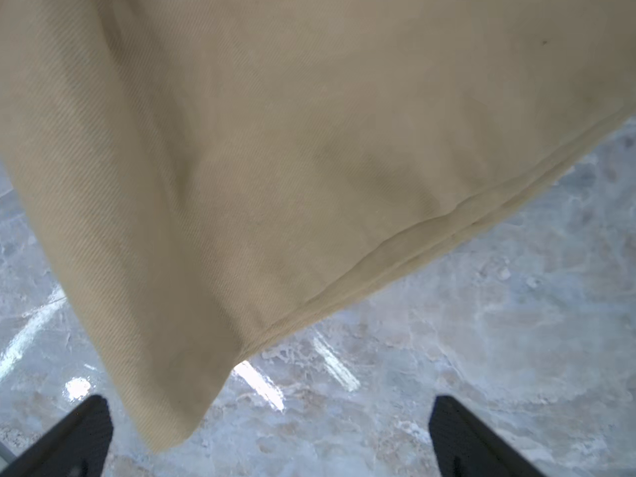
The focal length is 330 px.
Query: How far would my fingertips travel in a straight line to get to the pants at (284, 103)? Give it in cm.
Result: 12 centimeters
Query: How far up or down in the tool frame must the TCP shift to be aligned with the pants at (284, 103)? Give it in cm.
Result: 6 centimeters up
